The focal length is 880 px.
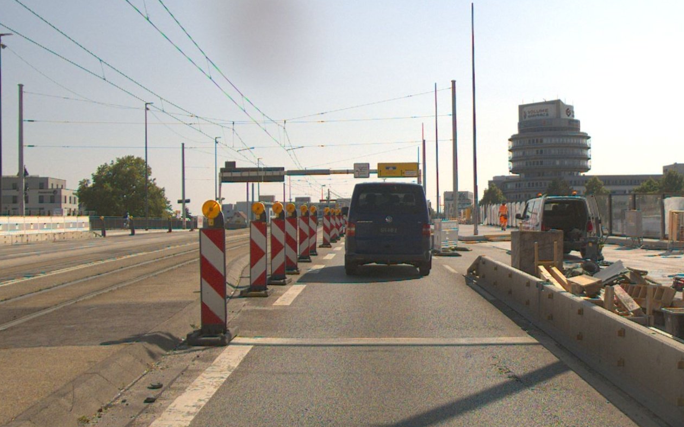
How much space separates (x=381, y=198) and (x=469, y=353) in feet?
30.0

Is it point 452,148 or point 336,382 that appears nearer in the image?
point 336,382

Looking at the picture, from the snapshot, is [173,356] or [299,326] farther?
[299,326]

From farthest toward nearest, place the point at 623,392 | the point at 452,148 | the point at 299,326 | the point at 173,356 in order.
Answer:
the point at 452,148, the point at 299,326, the point at 173,356, the point at 623,392

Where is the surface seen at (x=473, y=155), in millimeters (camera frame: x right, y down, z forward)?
(7182, -3020, 47456)

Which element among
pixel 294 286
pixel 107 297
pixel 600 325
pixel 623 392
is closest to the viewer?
pixel 623 392

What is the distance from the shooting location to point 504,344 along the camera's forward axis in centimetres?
962

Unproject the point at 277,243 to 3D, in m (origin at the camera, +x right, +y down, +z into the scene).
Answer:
(-1.23, 0.54, 16.95)

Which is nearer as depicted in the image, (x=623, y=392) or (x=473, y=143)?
(x=623, y=392)

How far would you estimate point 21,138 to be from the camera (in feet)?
195

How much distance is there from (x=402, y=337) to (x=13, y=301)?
685 centimetres

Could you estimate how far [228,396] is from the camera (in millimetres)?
7131

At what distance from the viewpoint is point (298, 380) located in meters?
7.81

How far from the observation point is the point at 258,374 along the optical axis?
8.02 meters

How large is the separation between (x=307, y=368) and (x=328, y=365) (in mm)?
221

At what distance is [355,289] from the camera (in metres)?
15.9

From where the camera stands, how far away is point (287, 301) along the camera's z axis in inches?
543

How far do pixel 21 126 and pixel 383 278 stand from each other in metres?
47.1

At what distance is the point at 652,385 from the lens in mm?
6701

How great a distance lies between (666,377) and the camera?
6.45m

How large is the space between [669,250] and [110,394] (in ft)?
94.6

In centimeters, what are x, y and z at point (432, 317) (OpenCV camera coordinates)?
(123, 135, 1191)

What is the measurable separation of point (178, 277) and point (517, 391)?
11.0 m
